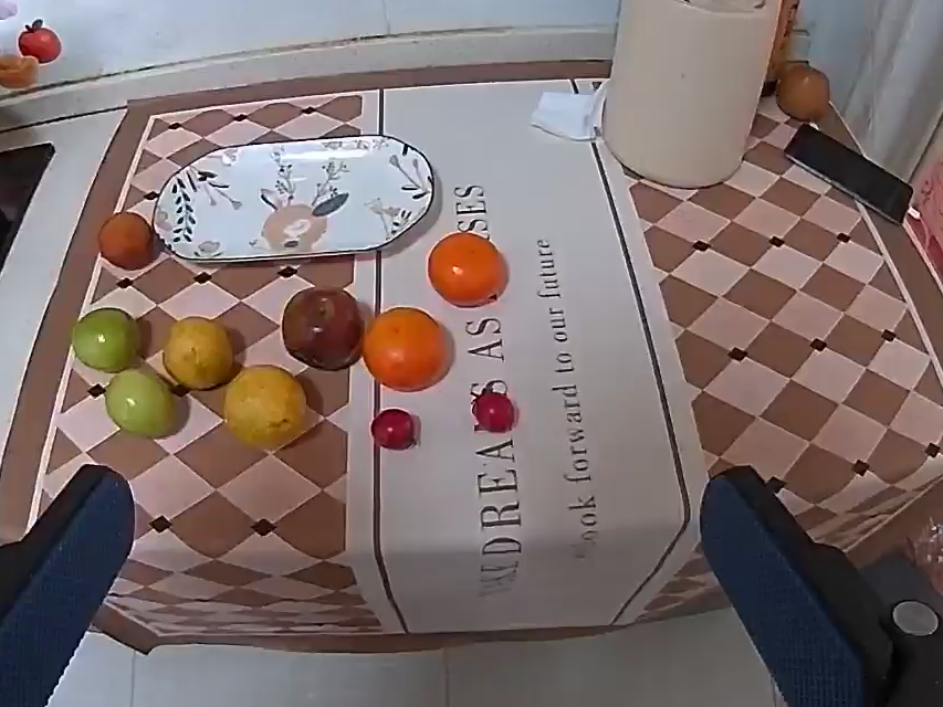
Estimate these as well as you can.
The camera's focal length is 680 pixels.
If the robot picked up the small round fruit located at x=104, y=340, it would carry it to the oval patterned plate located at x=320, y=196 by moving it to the right in the frame.
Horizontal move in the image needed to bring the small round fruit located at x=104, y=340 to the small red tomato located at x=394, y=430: right.
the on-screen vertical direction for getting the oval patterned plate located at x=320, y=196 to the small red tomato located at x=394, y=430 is down
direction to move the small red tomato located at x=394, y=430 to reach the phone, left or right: right
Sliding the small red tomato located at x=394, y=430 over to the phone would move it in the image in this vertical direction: up.
